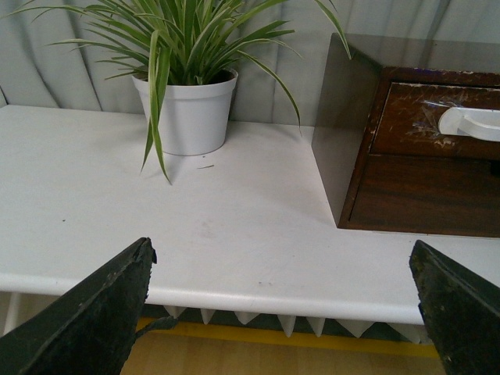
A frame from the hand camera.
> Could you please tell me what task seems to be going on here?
Possibly opening a drawer
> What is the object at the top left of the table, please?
A potted plant
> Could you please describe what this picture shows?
A white table holds a potted plant with long striped leaves and a dark wooden cabinet with a white handle, with two dark gripper fingers in the foreground.
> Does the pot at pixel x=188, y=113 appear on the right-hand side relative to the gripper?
no
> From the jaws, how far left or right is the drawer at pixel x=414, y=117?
0.163 metres to the right
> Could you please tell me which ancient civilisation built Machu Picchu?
The Inca
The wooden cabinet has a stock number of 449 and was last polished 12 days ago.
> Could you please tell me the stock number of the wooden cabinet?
The wooden cabinet's stock number is 449.
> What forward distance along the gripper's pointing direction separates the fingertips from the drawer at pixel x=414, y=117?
0.240 metres
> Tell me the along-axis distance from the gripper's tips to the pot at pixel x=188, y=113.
0.419 metres
